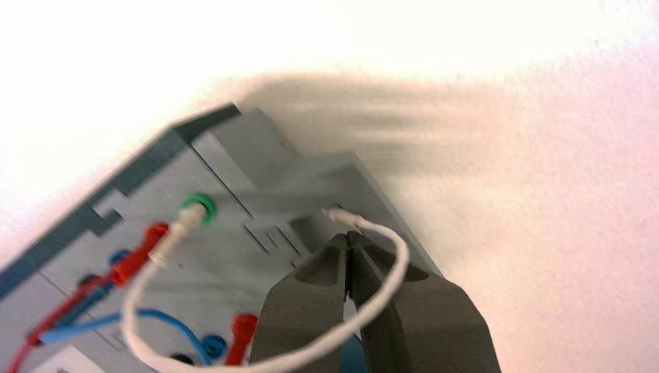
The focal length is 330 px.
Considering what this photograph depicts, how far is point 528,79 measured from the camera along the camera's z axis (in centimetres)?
18.0

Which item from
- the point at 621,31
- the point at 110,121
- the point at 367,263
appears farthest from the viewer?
the point at 110,121

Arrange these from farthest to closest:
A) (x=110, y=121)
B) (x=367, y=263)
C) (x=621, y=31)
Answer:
(x=110, y=121) > (x=621, y=31) > (x=367, y=263)

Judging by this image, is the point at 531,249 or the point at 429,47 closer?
the point at 429,47

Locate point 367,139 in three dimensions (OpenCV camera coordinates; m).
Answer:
(0.024, -0.027, 0.197)

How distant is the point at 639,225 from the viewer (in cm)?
20.8

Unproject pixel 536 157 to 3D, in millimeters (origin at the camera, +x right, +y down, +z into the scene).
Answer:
(124, -16, 195)

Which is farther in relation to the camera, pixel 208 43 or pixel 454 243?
pixel 454 243

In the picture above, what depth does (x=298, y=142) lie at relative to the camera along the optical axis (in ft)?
0.66

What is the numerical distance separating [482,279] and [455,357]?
18.0 cm

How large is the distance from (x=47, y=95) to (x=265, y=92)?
133 mm

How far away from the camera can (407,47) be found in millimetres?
177

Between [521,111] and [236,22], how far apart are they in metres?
0.17

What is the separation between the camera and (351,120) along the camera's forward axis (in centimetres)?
19.3

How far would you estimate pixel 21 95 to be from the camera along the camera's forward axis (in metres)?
0.20

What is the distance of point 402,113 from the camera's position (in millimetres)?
190

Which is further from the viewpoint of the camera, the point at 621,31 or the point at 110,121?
the point at 110,121

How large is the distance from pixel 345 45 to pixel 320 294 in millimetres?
141

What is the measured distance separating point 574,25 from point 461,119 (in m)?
0.07

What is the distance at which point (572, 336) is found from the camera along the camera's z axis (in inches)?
9.44

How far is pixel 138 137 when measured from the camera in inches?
8.01

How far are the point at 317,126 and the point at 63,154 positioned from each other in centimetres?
16.6

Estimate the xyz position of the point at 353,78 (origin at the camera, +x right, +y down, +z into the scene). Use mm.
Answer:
(14, -59, 184)
